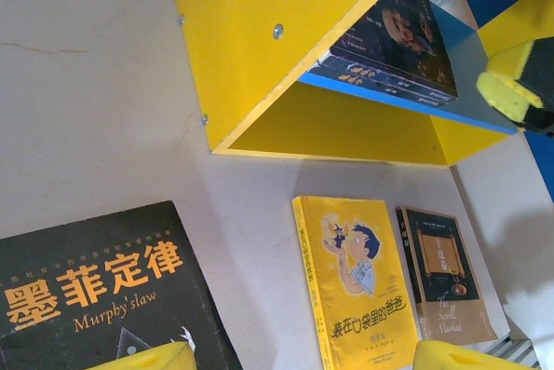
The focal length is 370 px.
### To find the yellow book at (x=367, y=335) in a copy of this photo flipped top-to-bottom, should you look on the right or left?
Right.

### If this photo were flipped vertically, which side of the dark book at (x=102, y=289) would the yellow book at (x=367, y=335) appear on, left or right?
Right.

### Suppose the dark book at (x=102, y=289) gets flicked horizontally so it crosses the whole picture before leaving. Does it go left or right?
Right.

